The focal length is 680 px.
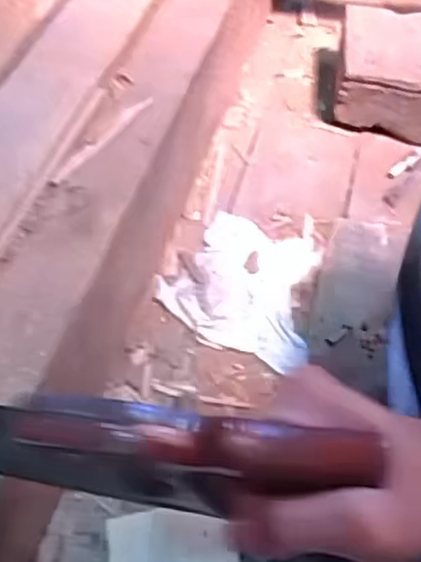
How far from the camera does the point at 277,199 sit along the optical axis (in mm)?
670

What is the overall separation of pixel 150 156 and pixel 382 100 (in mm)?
289

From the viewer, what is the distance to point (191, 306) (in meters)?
0.59

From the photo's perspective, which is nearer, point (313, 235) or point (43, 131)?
point (43, 131)

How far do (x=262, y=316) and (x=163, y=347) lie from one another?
0.09 m

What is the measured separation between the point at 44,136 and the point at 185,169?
140 mm

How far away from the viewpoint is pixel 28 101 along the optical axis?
0.56 m

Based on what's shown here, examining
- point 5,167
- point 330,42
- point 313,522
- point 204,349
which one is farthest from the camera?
point 330,42

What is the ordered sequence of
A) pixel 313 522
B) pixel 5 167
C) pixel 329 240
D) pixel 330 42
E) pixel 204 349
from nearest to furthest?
pixel 313 522
pixel 5 167
pixel 204 349
pixel 329 240
pixel 330 42

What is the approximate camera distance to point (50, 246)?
470mm

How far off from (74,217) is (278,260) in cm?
20.8

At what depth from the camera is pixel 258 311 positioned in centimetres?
58.7

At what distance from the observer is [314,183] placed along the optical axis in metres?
0.69

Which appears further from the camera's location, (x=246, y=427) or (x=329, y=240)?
(x=329, y=240)

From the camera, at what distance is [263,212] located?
25.97 inches

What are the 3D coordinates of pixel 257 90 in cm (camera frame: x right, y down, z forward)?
(5.5, -22.2, 77.6)

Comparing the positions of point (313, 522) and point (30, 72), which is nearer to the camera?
point (313, 522)

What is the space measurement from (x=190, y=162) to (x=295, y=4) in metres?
0.40

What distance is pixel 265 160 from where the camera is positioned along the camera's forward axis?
70.0cm

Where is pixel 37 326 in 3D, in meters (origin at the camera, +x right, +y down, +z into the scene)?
(-0.109, 0.028, 0.433)

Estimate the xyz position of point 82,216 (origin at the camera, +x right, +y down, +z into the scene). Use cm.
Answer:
(-9.1, -4.6, 48.4)

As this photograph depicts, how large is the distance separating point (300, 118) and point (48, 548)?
1.619 feet

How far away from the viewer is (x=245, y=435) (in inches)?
10.88
